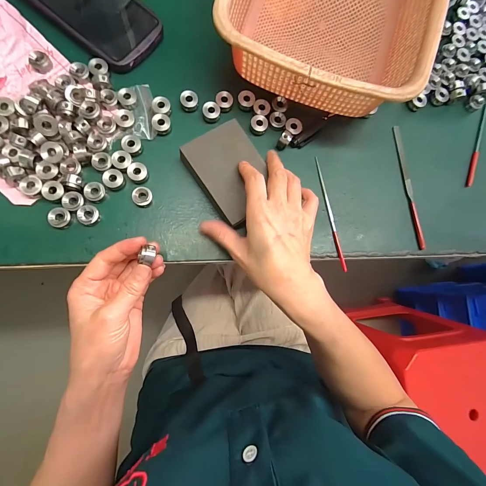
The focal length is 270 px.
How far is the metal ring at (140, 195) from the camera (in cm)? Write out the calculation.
Edge pixels: (131, 196), (152, 196)
Real size: about 2.2 cm
Size in the image = 152 - 131 = 21 px
Depth = focal length * real size / size in the image = 270 * 2.2 / 21 = 28.3 cm
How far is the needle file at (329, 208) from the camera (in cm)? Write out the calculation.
Edge pixels: (314, 158), (345, 272)
Real size: about 13.4 cm
Size in the image = sqrt((345 - 314)^2 + (272 - 158)^2) = 118 px
Depth = focal length * real size / size in the image = 270 * 13.4 / 118 = 30.7 cm
